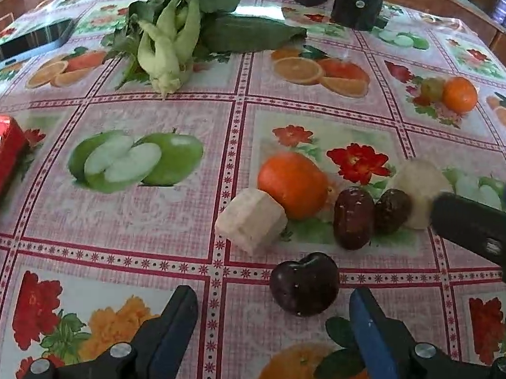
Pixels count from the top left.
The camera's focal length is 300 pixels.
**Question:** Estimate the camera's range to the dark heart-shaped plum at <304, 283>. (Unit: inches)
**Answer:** About 4.5in from the camera.

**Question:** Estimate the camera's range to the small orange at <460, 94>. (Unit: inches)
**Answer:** About 8.6in from the camera.

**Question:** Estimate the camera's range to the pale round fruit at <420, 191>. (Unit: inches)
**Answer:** About 5.4in from the camera.

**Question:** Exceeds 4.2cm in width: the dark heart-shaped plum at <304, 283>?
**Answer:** no

